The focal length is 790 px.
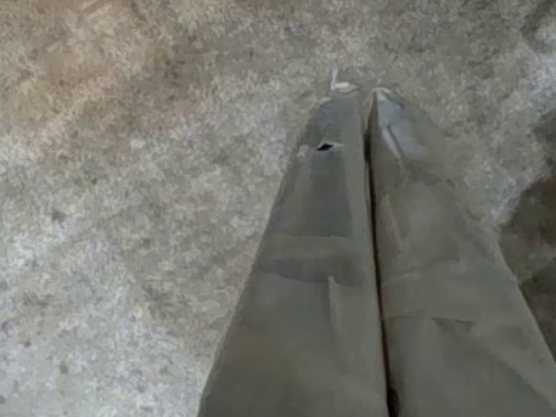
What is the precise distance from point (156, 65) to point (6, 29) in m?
0.091

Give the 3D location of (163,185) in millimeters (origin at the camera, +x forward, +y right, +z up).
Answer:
(493, -72, 15)

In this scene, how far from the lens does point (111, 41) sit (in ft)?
1.527

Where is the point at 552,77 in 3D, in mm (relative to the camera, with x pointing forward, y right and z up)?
(461, 163, 78)

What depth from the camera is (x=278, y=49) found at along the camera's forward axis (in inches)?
18.21

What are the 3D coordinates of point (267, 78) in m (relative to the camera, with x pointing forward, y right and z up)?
(0.469, -0.007, 0.078)

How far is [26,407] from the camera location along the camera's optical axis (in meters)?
0.549

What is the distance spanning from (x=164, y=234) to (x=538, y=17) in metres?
0.262

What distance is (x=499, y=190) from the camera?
485mm

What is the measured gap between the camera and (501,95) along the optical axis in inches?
18.34

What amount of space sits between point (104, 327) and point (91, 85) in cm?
16.1

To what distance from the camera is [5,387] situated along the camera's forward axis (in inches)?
21.44

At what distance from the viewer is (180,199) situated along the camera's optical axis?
0.495 meters

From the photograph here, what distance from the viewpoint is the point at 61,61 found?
470 millimetres

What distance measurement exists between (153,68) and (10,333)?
20.5 centimetres

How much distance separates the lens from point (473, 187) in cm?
48.5
